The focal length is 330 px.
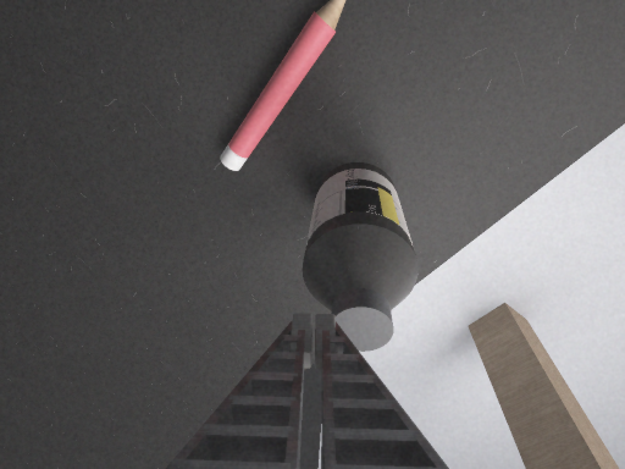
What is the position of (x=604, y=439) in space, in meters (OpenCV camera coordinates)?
(1.608, 1.124, 1.824)

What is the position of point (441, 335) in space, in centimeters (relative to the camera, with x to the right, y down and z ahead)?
(59.5, 46.5, 153.1)

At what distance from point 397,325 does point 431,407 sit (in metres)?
0.661

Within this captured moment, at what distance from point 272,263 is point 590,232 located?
1363mm

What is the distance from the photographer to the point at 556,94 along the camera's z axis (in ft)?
0.739

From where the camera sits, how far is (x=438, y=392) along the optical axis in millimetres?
1749

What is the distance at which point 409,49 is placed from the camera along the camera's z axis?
21.9cm

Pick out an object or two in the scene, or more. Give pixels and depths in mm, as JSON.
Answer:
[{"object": "marker", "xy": [283, 83], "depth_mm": 221}, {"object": "bottle", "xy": [359, 253], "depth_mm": 172}]

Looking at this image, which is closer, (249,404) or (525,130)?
(249,404)

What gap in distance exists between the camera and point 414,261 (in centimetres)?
18.5

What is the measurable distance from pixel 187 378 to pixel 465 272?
3.930ft

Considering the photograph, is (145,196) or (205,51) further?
(145,196)

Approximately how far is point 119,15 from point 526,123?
29.2 cm

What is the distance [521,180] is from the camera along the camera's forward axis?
25.8cm

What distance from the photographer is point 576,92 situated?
0.223 meters

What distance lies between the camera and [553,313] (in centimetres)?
140.5

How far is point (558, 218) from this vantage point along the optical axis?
3.875 feet

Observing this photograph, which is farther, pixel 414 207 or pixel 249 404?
pixel 414 207
